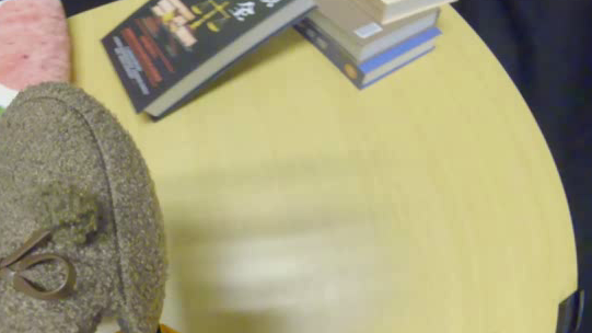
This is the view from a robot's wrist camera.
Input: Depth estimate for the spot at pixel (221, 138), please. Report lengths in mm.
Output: The camera is 414 mm from the spot at pixel (221, 138).
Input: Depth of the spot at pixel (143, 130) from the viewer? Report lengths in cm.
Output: Looks like 41.2 cm.
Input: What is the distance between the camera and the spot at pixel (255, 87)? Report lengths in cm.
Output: 44.8 cm.
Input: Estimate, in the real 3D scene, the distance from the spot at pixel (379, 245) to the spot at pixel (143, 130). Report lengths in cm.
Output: 32.4 cm
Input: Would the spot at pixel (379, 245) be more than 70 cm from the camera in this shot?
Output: No
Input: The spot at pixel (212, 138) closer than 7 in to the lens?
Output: No
